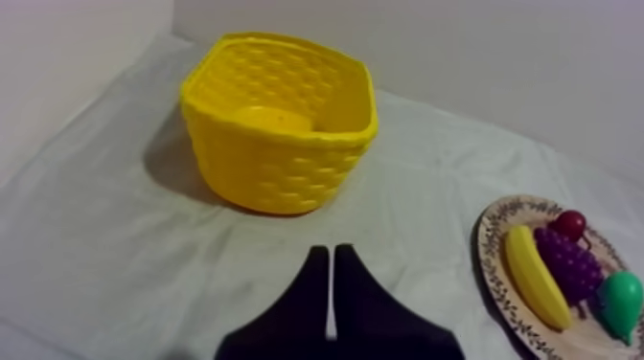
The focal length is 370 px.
Tell me the distance from the camera to the spot at x=182, y=36. Tell me briefly.
Roughly 64.8 cm.
Tell me the distance from the camera to the spot at x=161, y=234. Tell me briefly.
Roughly 32.7 cm.
Tell me the distance from the camera to the spot at x=290, y=109. Tell me briefly.
Roughly 52.6 cm.
Tell me the distance from the camera to the spot at x=297, y=177. Tell me briefly.
Roughly 33.7 cm.
